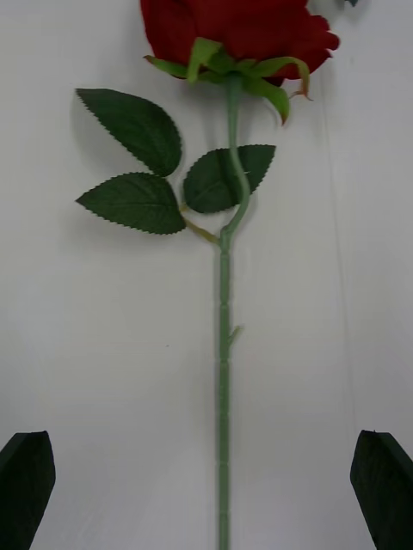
<question>What's the z-distance of the surface at (16, 198) from the camera? Answer in metres. Just the number.</question>
<answer>0.192</answer>
<question>Which is closer to where the photo was taken from, the surface at (207, 16) or the surface at (78, 112)?</question>
<answer>surface at (207, 16)</answer>
<question>Say whether the surface at (338, 143) sits closer to the lens than the surface at (365, 465) does. Return a boolean.</question>
<answer>False</answer>
<question>Estimate how far from the lens the surface at (373, 200) is. Answer in metres. Just the number.</question>
<answer>0.205</answer>
<question>what depth is the surface at (209, 191) at
Answer in metres. Just the number.</question>
<answer>0.194</answer>
<question>How far is the surface at (373, 200) located from the surface at (16, 198)? Answer in metres. Just the number.</question>
<answer>0.211</answer>
